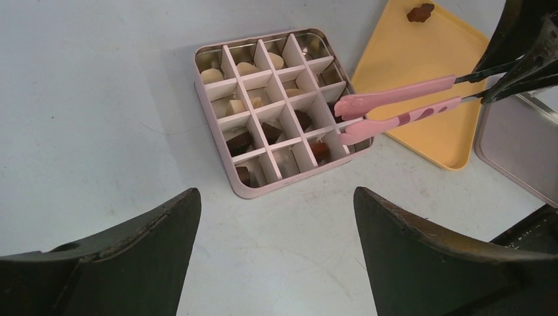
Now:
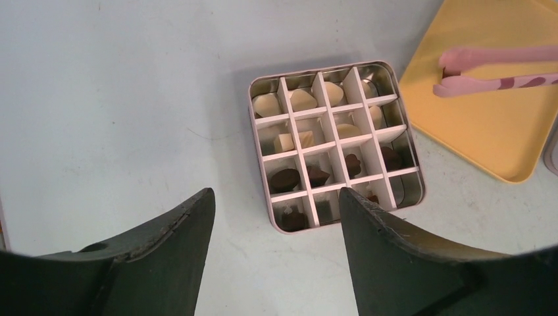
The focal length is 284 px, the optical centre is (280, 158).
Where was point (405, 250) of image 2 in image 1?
on the gripper
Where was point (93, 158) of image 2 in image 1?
[25, 156]
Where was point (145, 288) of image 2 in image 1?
on the gripper
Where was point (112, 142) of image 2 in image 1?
[51, 138]
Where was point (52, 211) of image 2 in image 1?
out of view
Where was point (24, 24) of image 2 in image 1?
out of view
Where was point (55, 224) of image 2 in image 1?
out of view
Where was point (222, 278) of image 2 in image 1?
hidden
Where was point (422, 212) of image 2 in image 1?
hidden
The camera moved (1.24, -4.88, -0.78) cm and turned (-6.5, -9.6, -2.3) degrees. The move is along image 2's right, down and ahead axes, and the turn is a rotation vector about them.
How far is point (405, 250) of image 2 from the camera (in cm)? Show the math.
Match in image 1: it moves with the camera, so can't triangulate
Depth: about 7.1 cm
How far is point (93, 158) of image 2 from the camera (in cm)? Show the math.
Match in image 1: (25, 156)
Lens distortion: small
Without the rotation = (25, 156) rotated by (6.5, 9.6, 2.3) degrees = (99, 118)
Disparity in y = 118 - 158 = -40 px
Pixels from centre = 118 - 158 = -40 px
Depth = (focal length * move down - pixels from centre * move ahead) / disparity = (284 * (-4.88) - (-40) * (-0.78)) / (-40) = (-1385.92 - 31.2) / (-40) = -1417.12 / (-40) = 35.4 cm
